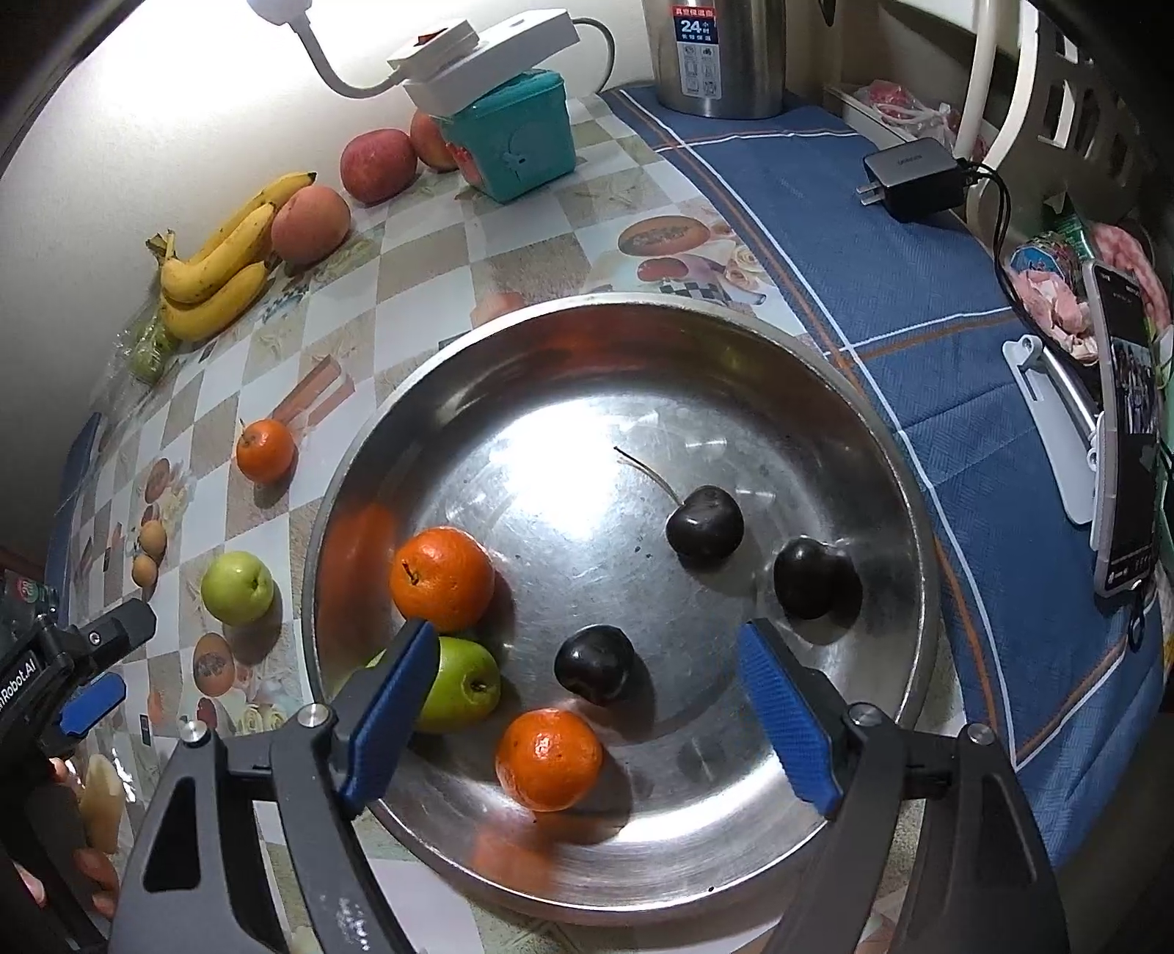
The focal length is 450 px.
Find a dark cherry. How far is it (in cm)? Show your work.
Pixel: (593, 664)
Edge pixels: (562, 644), (628, 677)
Size in the image = sqrt((628 - 562)^2 + (677 - 644)^2) = 74 px
Real size: about 2.5 cm
Distance from the camera = focal length * real size / size in the image = 450 * 2.5 / 74 = 15.2 cm
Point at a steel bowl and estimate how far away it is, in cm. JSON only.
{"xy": [499, 442], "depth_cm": 19.8}
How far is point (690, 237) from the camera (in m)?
0.22
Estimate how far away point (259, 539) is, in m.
0.21
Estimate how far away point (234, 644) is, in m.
0.20
